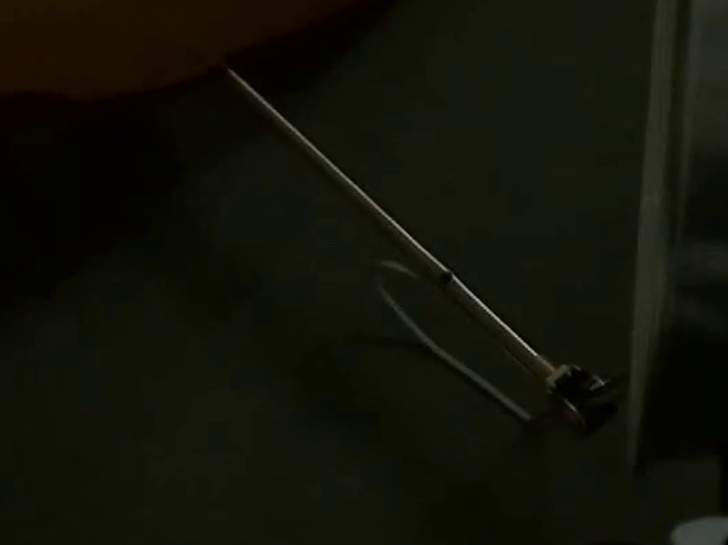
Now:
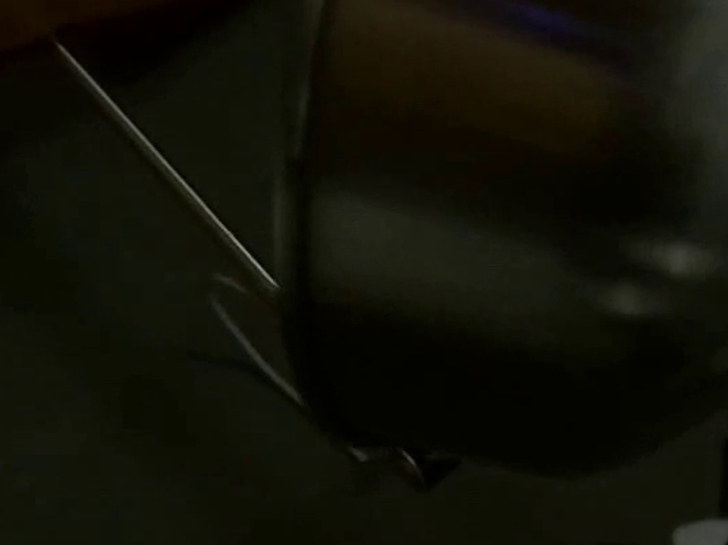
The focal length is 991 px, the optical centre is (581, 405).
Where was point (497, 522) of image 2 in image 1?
[657, 468]
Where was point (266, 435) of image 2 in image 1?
[438, 404]
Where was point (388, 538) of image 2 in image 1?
[556, 490]
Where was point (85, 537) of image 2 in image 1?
[290, 508]
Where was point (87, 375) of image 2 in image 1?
[277, 365]
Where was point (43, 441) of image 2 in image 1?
[247, 427]
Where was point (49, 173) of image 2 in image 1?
[229, 188]
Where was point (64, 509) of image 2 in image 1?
[269, 485]
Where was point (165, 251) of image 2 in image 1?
[334, 247]
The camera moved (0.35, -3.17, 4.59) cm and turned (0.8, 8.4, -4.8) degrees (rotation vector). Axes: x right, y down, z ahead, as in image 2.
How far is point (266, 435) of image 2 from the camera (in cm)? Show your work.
In image 1: (438, 404)
Lens distortion: small
With the camera's turn undone = (438, 404) rotated by (-0.8, -8.4, 4.8) degrees = (286, 399)
Disparity in y = 399 - 435 = -36 px
Pixels from centre = 399 - 405 = -6 px
Depth = (focal length · move down - pixels from centre · move ahead) / disparity = (991 · (-3.17) - (-6) · 4.59) / (-36) = (-3141.47 - (-27.54)) / (-36) = -3113.93 / (-36) = 86.5 cm
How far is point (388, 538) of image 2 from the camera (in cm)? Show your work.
In image 1: (556, 490)
Lens distortion: small
With the camera's turn undone = (556, 490) rotated by (-0.8, -8.4, 4.8) degrees = (401, 497)
Disparity in y = 497 - 538 = -41 px
Pixels from centre = 497 - 405 = 92 px
Depth = (focal length · move down - pixels from centre · move ahead) / disparity = (991 · (-3.17) - 92 · 4.59) / (-41) = (-3141.47 - 422.28) / (-41) = -3563.75 / (-41) = 86.9 cm
